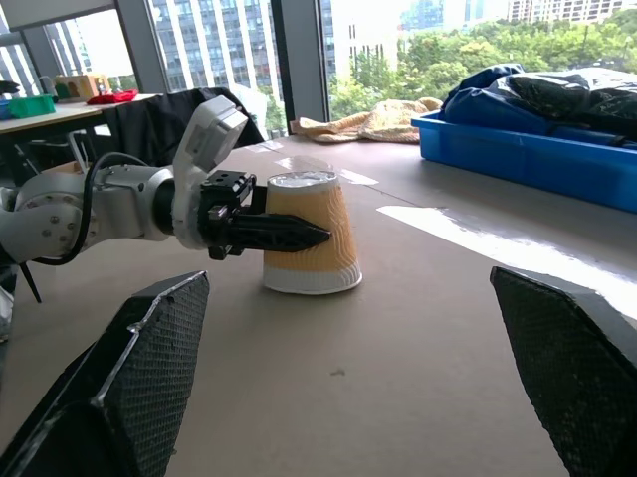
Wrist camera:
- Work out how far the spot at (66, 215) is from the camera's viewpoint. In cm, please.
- 28.6 cm
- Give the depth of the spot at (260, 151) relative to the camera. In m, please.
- 0.721 m
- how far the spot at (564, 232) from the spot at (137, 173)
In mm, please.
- 365 mm
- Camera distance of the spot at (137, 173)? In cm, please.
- 30.5 cm
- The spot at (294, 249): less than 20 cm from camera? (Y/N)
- N
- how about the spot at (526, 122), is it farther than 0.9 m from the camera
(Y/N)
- N
